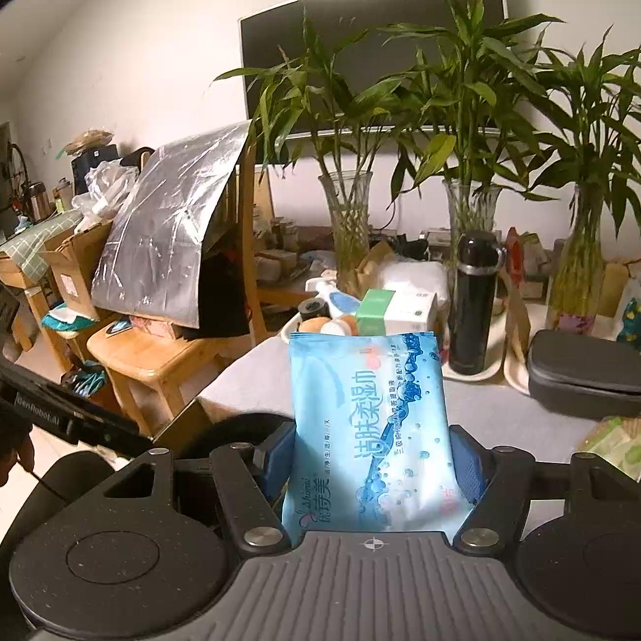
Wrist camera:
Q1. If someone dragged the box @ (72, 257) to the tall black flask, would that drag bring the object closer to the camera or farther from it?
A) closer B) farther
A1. A) closer

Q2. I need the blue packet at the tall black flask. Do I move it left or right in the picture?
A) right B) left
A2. A) right

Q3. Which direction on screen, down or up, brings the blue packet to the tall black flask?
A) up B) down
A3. A) up

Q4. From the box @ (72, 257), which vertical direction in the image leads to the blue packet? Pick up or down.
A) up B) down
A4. B) down

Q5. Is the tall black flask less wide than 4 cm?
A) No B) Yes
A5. A) No

